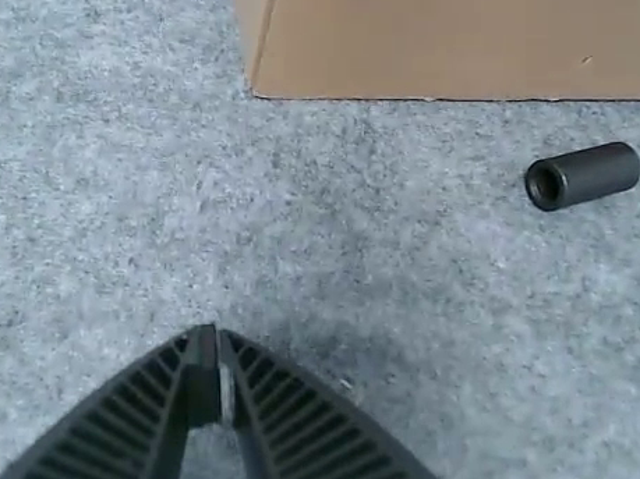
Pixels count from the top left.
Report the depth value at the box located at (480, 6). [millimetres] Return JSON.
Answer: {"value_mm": 196}
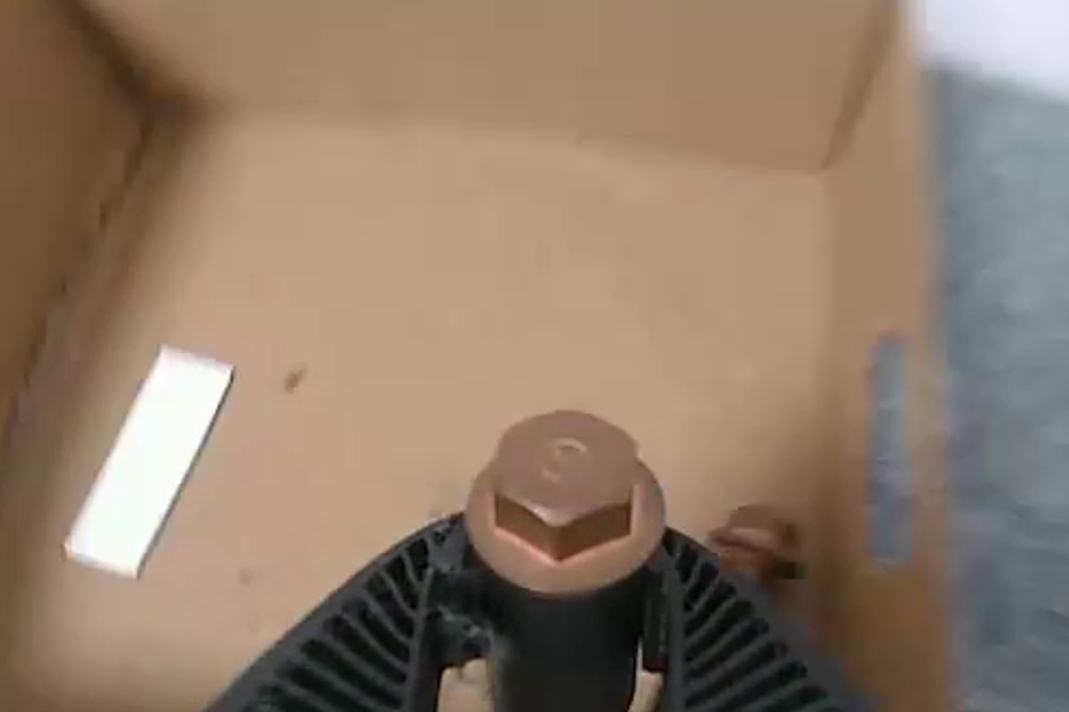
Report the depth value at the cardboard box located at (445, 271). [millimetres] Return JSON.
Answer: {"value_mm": 248}
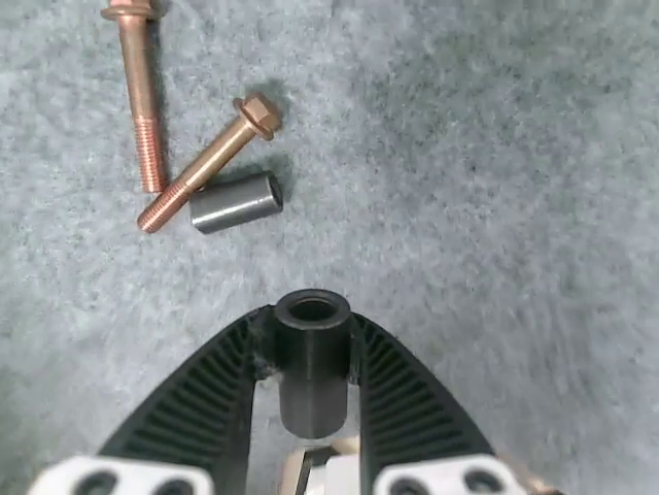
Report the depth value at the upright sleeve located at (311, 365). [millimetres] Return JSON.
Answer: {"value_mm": 115}
